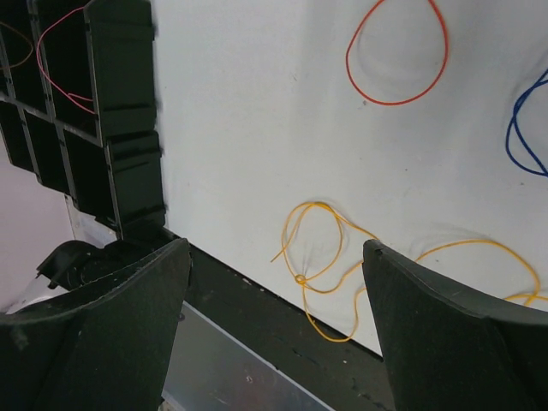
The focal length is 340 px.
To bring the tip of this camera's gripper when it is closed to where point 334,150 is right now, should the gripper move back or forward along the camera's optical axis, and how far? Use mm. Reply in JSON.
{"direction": "forward", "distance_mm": 152}

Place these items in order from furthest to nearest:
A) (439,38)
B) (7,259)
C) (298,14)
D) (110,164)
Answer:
(7,259) > (110,164) > (298,14) > (439,38)

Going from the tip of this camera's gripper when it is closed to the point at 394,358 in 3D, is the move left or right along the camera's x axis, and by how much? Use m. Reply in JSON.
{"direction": "right", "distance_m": 0.040}

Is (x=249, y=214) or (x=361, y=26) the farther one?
(x=249, y=214)

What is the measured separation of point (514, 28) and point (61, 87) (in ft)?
1.566

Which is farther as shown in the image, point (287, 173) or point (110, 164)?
point (110, 164)

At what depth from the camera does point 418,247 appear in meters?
0.286

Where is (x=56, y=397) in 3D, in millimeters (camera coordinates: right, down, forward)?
(-44, 38, 66)

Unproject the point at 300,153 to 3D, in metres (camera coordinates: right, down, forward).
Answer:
(0.022, -0.052, 0.325)

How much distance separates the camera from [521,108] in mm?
212

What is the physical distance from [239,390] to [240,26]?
53.4 cm

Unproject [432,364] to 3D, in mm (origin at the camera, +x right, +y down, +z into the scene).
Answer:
(38, 39, 82)

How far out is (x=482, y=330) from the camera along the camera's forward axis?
0.203 feet

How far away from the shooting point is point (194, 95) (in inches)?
15.10

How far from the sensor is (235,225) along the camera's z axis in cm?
42.0

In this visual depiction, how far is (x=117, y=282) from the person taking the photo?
9.6cm

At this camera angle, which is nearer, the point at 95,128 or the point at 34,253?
the point at 95,128

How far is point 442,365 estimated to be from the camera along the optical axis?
7.8 centimetres

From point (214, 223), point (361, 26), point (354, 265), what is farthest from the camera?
point (214, 223)

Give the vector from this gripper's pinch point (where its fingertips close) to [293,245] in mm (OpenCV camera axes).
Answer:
(18, 25, 223)

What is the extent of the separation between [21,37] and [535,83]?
60.4 cm

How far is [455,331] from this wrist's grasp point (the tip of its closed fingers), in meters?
0.088

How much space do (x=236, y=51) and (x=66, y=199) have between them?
0.601 m

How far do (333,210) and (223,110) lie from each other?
16.1 cm

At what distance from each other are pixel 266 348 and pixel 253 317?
49mm

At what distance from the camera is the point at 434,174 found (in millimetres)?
258

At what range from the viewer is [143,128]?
1.391 ft
